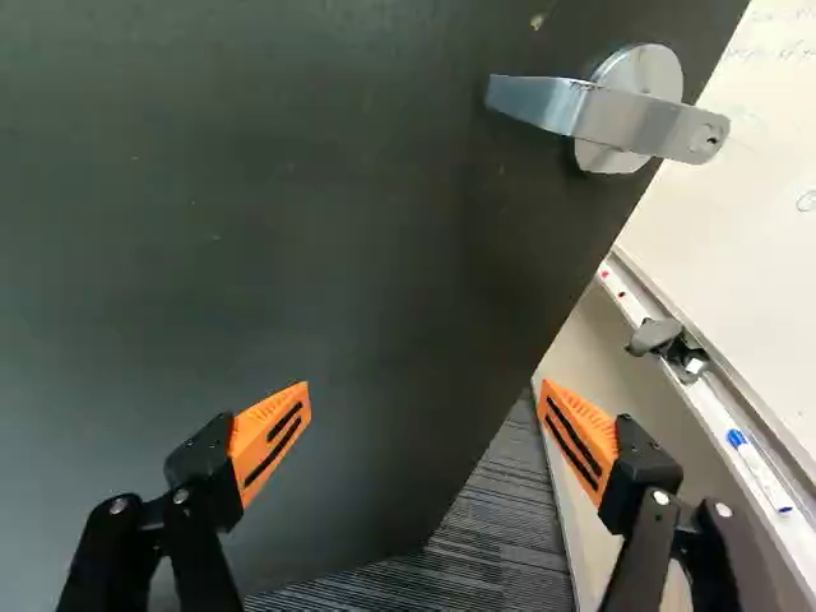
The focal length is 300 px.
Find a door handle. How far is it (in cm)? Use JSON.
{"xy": [627, 117], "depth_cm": 15.0}
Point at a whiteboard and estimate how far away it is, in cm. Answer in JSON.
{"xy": [718, 235], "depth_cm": 58.6}
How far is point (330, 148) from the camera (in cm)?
17.8
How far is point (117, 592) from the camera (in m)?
0.08
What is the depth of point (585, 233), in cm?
27.9
